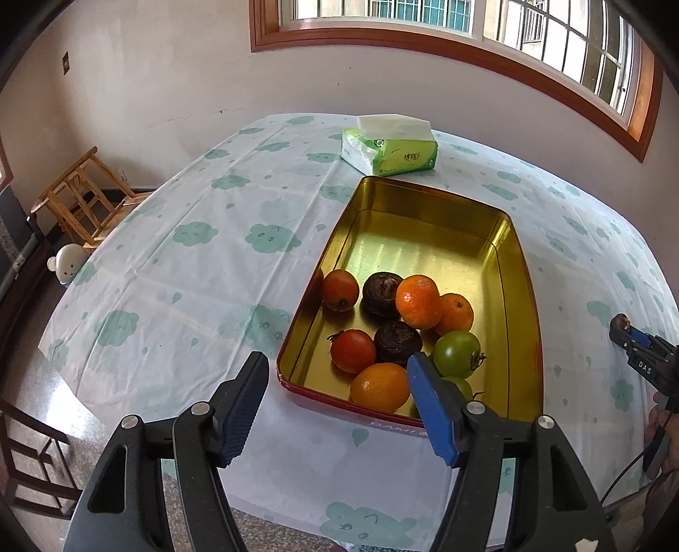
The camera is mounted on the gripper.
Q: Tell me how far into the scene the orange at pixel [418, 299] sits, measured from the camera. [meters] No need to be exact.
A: The depth is 0.17 meters.
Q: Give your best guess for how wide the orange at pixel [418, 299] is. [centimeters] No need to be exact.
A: 3 centimeters or so.
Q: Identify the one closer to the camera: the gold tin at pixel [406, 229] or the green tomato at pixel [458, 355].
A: The green tomato is closer to the camera.
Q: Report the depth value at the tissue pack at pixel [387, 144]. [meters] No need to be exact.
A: The tissue pack at pixel [387, 144] sits about 0.33 meters away.
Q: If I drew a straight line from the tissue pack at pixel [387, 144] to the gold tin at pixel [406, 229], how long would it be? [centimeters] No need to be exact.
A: It's about 14 centimeters.
